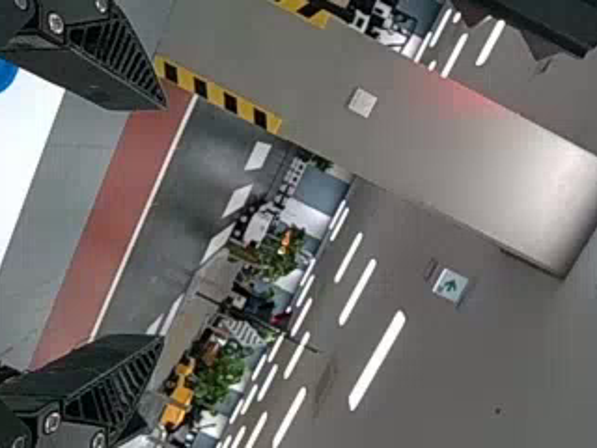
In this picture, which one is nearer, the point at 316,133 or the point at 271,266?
the point at 316,133

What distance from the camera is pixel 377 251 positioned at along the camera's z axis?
691.5cm

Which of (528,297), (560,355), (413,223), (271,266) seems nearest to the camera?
(560,355)

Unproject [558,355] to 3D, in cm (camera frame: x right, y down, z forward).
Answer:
(138.1, 69.8, 208.0)

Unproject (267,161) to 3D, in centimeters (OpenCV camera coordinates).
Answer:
(-69.2, -142.9, 922.8)

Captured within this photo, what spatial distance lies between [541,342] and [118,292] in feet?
11.398

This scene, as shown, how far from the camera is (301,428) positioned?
608.1 cm

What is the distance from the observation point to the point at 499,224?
7.462 feet

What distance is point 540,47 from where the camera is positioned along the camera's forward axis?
5.598 feet

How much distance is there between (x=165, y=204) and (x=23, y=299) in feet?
5.919

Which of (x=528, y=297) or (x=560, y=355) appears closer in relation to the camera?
(x=560, y=355)

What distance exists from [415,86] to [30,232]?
2.105 metres

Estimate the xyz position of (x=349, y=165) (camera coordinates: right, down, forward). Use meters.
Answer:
(0.291, -0.334, 2.276)

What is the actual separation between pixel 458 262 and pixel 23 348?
135.98 inches

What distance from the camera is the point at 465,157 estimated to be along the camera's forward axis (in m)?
2.235

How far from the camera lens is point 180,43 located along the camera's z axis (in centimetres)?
223.1

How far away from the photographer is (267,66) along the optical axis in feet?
7.296

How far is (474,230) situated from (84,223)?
231.4 centimetres

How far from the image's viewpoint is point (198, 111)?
3528 millimetres

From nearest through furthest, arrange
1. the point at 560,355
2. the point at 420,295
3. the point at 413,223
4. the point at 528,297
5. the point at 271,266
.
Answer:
the point at 560,355
the point at 528,297
the point at 420,295
the point at 413,223
the point at 271,266

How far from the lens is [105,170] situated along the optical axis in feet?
7.826

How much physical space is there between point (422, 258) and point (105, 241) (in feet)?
11.091

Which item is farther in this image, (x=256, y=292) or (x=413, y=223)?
(x=256, y=292)
